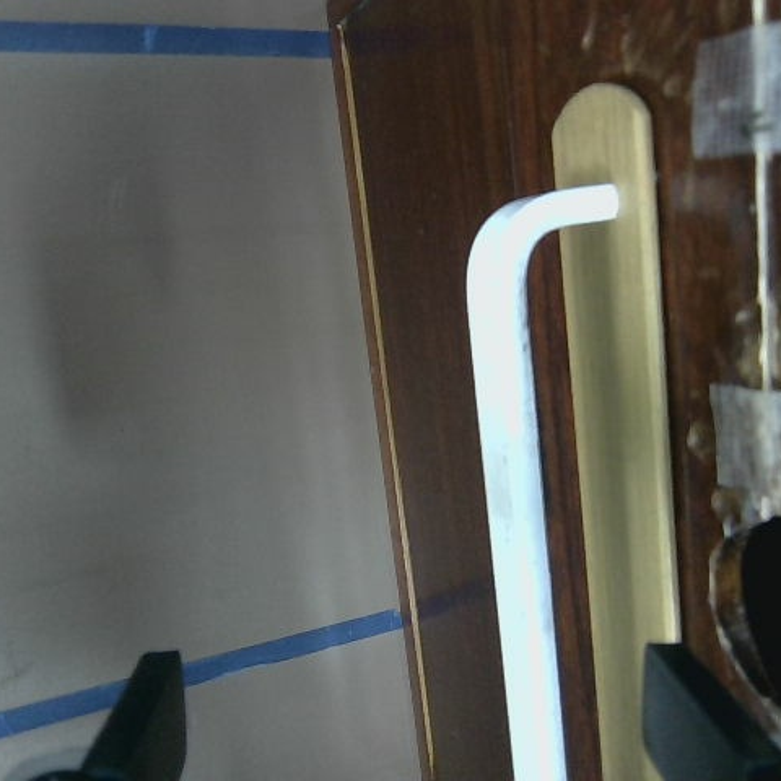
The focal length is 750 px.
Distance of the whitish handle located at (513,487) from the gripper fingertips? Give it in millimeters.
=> 44 mm
